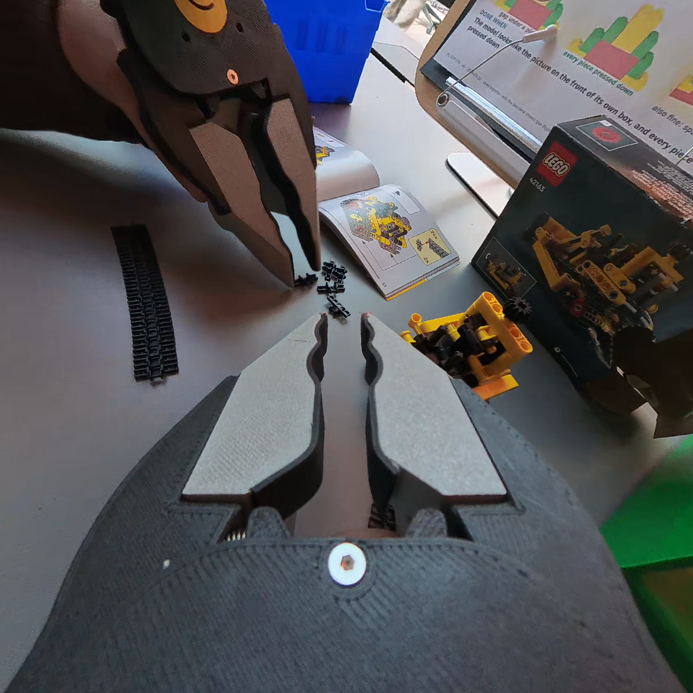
Of the point at (348, 410) and the point at (246, 271), the one with the larger depth is the point at (246, 271).
The distance from the camera to the point at (371, 417) is 82mm.
The point at (618, 316) sits 202mm from the camera.
In camera coordinates, the point at (140, 203) has a depth of 237mm.
